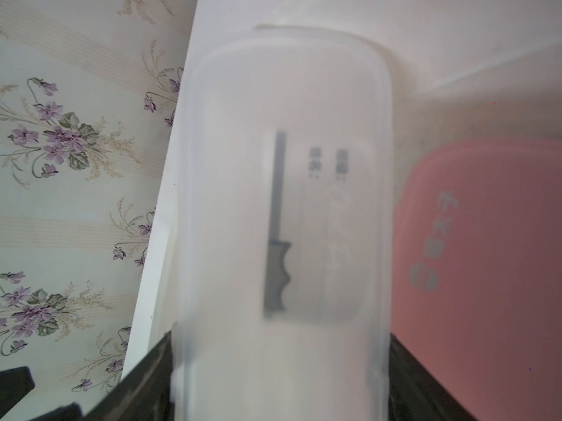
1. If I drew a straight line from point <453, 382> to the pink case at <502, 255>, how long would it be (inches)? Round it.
2
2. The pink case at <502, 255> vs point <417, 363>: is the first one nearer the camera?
no
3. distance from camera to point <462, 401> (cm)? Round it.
10
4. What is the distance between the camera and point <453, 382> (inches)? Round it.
4
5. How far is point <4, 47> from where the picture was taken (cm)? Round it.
26
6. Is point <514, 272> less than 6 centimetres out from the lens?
no
